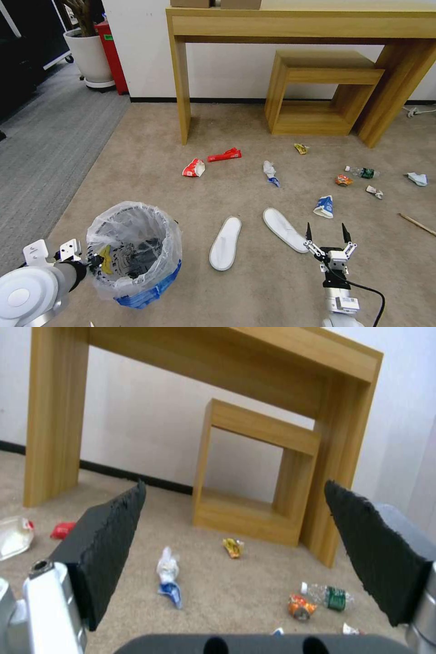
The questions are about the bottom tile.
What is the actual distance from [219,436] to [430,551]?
1497mm

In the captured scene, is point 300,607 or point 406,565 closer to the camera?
point 406,565

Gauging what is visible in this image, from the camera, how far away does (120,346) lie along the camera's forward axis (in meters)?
1.106

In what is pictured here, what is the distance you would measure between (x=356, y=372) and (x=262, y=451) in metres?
0.726

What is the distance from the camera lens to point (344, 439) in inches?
41.63

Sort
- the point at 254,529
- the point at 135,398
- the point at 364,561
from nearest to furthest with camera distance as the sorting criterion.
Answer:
the point at 364,561, the point at 254,529, the point at 135,398

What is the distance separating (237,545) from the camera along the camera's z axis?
917 mm

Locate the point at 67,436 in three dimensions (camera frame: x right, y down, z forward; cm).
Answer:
(-71.5, -19.3, 102.0)

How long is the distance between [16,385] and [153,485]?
90.6 cm

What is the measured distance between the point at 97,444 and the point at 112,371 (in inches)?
14.22

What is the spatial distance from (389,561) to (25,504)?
1098 millimetres

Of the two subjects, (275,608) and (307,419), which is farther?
(307,419)

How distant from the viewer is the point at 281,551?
109.1 cm

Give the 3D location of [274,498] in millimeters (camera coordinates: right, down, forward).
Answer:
(380, 38, 1503)

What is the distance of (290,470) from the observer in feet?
4.358

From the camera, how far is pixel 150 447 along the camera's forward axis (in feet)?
4.836

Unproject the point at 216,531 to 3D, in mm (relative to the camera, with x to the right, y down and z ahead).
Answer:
(-10, 154, 1107)

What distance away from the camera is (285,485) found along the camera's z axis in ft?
4.492

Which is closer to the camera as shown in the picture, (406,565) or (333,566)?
(406,565)

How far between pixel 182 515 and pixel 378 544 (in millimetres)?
1120

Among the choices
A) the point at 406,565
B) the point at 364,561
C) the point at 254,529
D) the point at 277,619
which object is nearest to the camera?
the point at 406,565

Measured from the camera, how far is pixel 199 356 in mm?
1152

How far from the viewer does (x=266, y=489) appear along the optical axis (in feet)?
5.352
